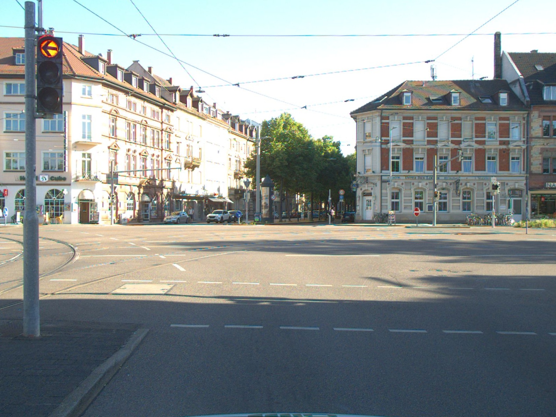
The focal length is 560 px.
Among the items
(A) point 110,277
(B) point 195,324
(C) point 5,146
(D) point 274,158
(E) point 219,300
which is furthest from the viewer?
(D) point 274,158

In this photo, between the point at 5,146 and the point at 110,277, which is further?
the point at 5,146

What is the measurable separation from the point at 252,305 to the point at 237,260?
6.44 metres

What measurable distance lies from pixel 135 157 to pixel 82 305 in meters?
60.6

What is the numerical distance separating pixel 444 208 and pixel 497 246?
39.2 metres

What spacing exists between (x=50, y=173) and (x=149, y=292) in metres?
52.0

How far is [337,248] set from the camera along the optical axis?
1934cm

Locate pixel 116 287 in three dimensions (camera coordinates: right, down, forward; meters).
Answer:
(-2.82, 1.31, 9.75)

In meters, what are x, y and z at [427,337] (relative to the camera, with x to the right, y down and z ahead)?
(1.79, 1.47, 6.76)

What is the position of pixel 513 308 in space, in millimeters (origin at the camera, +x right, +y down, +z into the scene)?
(3662, 1479, 8840)

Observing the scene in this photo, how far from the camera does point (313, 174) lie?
249 ft

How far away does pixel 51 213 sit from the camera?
56705mm

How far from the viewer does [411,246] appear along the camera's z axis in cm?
2080

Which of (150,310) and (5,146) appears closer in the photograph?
(150,310)

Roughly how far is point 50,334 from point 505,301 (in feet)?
23.2

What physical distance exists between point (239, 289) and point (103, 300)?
2.45 m

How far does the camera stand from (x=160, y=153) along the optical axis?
7235 cm

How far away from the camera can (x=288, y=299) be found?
9.01 meters

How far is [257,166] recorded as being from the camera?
6168 centimetres

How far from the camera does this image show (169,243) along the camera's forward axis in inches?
829

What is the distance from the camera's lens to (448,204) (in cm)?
5865

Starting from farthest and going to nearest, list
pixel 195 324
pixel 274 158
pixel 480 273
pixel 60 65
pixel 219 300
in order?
pixel 274 158
pixel 480 273
pixel 219 300
pixel 195 324
pixel 60 65

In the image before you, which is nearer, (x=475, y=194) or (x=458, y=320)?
(x=458, y=320)
